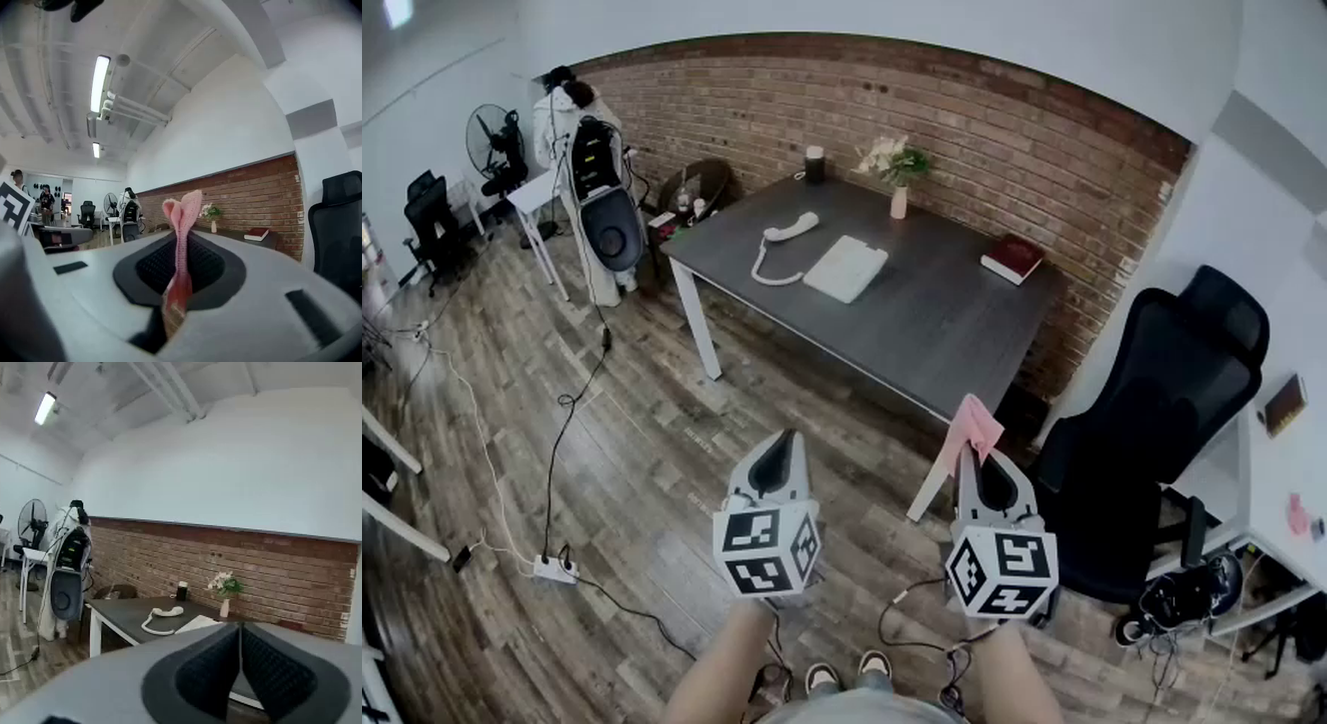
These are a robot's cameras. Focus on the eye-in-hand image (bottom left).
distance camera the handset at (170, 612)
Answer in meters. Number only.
1.024
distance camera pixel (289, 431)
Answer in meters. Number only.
1.069
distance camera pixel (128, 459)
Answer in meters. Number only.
2.563
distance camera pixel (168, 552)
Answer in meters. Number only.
1.788
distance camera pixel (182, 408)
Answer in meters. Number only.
1.730
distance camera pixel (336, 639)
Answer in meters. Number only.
0.726
